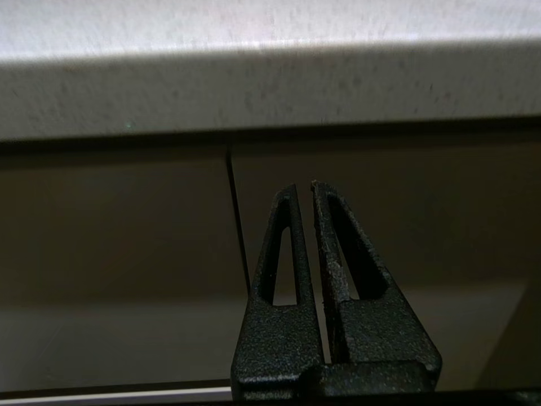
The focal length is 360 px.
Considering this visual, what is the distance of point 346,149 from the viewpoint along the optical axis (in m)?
0.217

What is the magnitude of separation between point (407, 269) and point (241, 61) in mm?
200

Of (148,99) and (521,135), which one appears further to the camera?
(521,135)

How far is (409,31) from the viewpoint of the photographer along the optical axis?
0.163 m

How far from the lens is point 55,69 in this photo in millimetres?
161

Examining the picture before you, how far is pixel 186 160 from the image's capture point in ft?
0.741

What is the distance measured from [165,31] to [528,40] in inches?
6.49

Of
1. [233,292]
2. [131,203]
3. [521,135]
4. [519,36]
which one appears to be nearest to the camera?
[519,36]

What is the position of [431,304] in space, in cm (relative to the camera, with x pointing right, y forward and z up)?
(13.5, 29.8, -8.5)

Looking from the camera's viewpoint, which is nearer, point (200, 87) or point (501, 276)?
point (200, 87)

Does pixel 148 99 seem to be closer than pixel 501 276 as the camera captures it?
Yes

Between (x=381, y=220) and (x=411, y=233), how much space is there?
0.087 ft

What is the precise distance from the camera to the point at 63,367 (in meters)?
0.354

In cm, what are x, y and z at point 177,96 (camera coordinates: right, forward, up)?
(-4.3, 16.9, 4.9)

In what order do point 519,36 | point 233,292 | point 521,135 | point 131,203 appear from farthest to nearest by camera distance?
point 233,292 → point 131,203 → point 521,135 → point 519,36

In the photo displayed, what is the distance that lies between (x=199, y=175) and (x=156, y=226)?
0.054 m

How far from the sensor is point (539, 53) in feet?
0.526

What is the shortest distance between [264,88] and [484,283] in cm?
24.0

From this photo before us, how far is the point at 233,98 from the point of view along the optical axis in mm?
171

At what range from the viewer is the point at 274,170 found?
0.746 feet

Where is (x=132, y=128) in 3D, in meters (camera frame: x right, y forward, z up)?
(-0.067, 0.178, 0.036)

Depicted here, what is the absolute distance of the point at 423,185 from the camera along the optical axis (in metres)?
0.231
